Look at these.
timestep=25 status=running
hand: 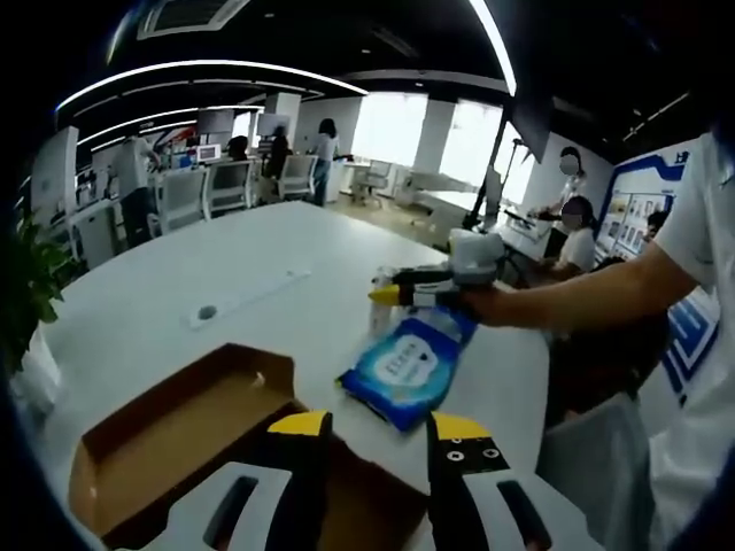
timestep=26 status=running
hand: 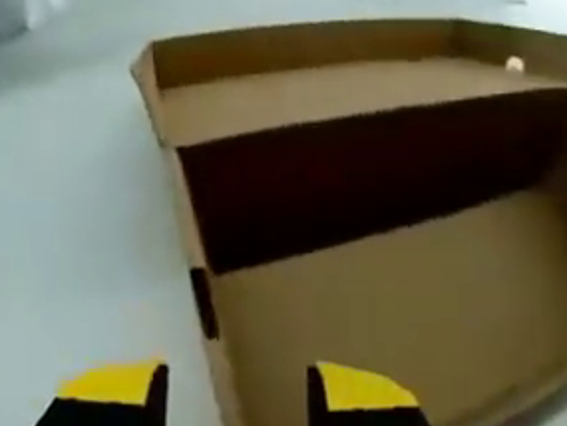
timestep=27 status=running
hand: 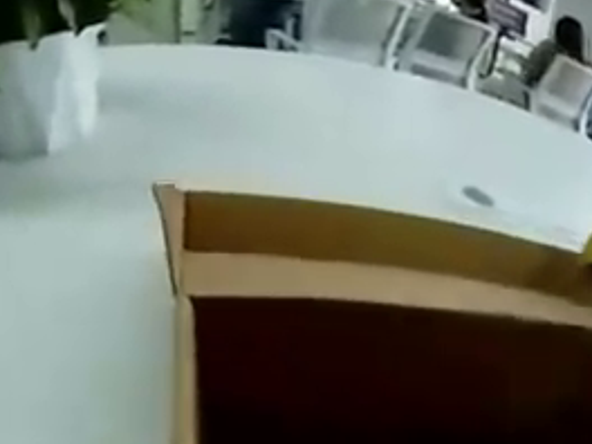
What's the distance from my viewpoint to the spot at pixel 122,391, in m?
0.22

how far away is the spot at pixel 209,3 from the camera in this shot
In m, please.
2.86

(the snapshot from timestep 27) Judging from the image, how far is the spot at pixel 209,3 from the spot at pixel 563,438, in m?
3.13

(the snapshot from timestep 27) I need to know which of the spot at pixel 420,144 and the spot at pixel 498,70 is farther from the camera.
spot at pixel 498,70

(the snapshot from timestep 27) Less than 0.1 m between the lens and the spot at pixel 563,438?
No

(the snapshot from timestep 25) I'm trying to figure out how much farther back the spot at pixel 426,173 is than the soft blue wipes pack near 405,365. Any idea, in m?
3.73

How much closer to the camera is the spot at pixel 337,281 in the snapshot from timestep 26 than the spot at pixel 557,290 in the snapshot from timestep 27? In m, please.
0.11

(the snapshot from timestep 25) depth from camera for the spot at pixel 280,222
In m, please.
0.82

